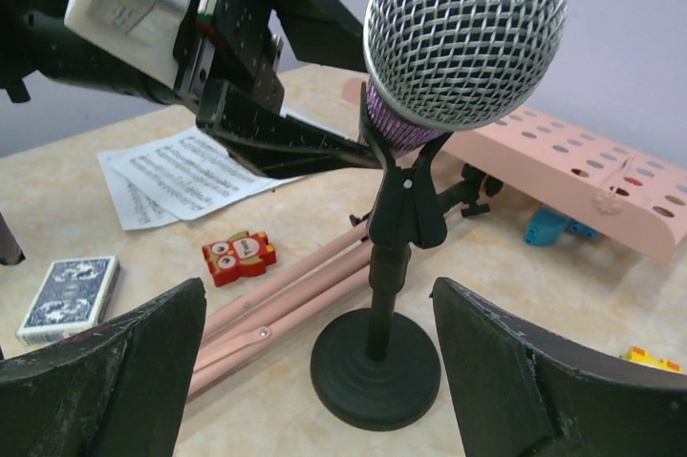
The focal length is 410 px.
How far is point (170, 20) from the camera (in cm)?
15.9
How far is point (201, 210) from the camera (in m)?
0.508
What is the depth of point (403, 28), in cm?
10.2
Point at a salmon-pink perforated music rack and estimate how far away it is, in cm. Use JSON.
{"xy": [582, 181], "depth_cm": 36.2}
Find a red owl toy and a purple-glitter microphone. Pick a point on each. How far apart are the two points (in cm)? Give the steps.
Red owl toy: at (239, 257), depth ~ 42.9 cm
Purple-glitter microphone: at (458, 52), depth ~ 9.8 cm
Offset in the image plane ~ 14.3 cm
Depth offset = 42.9 - 9.8 = 33.1 cm
Total distance = sqrt(offset in the image plane**2 + depth offset**2) = sqrt(14.3**2 + 33.1**2) = 36.1 cm
